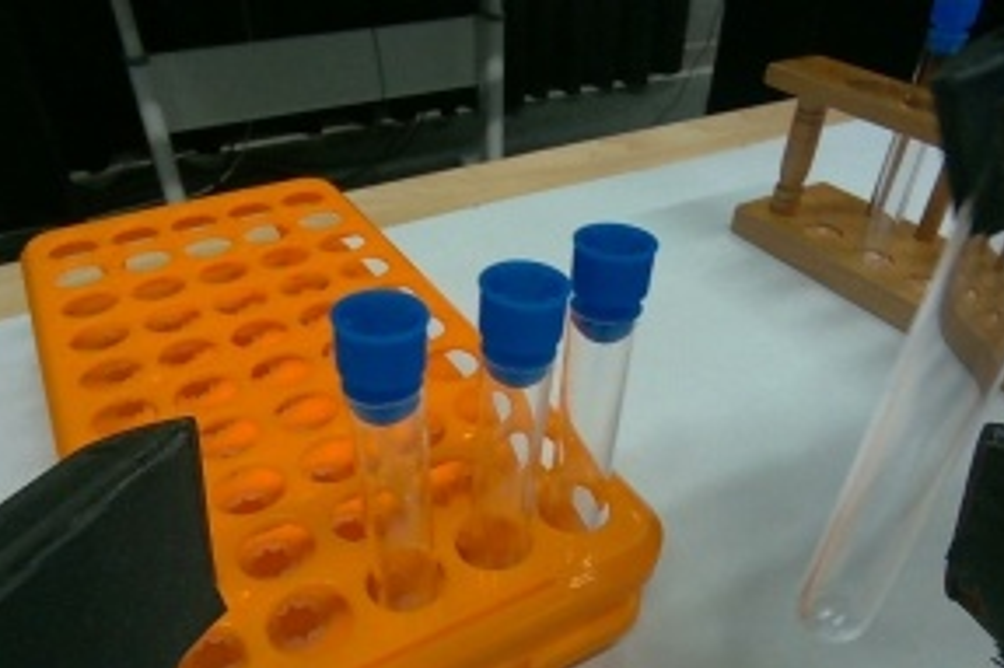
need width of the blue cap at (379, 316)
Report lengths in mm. 14 mm
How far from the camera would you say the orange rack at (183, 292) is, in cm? 26.1 cm
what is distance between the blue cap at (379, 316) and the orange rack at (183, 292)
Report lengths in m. 0.164 m
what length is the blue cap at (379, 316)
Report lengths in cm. 2.2 cm
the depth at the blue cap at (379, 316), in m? 0.127 m
